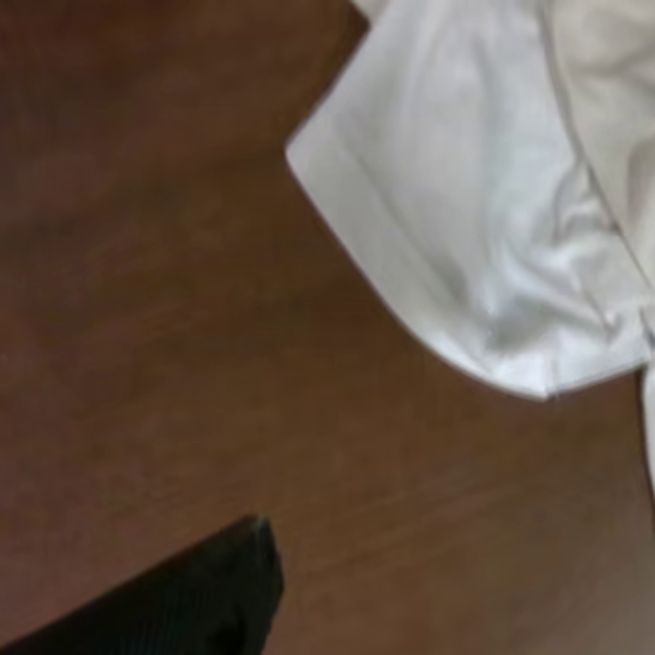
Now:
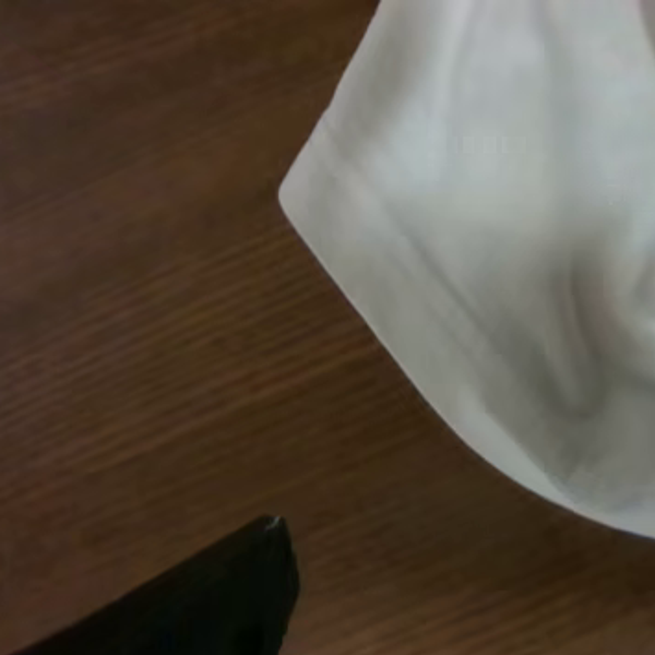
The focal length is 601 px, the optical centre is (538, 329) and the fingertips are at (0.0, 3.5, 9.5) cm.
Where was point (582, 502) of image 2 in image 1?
[490, 370]
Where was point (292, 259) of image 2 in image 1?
[294, 201]
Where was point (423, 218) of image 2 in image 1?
[392, 183]
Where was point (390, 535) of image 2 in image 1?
[360, 391]
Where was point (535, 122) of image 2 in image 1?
[471, 124]
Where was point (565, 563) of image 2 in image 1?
[476, 411]
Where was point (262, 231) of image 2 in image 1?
[271, 179]
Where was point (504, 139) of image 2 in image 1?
[450, 135]
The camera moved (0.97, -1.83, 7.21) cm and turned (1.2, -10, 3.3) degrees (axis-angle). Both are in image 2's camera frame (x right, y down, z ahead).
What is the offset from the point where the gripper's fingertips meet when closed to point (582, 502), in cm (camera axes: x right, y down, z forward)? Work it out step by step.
Match in image 1: (490, 370)
Lens distortion: small
Without the rotation = (490, 370) rotated by (-1.2, 10, -3.3) degrees = (598, 382)
Disparity in y = 382 - 502 = -120 px
Pixels from centre = 382 - 329 = 53 px
Depth = (focal length · move down - pixels from centre · move ahead) / disparity = (601 · (-1.83) - 53 · 7.21) / (-120) = (-1099.83 - 382.13) / (-120) = -1481.96 / (-120) = 12.3 cm
Right of the camera = (x - centre x) · depth / focal length = (582 - 538) · 12.3 / 601 = 0.9 cm
Down from the camera = (y - centre y) · depth / focal length = (502 - 329) · 12.3 / 601 = 3.5 cm
From the fingertips = (right, down, depth) - fingertips = (0.9, 3.5, 12.3) - (0.0, 3.5, 9.5) = (0.9, 0.0, 2.8) cm
Would the fingertips close on that exact spot? no
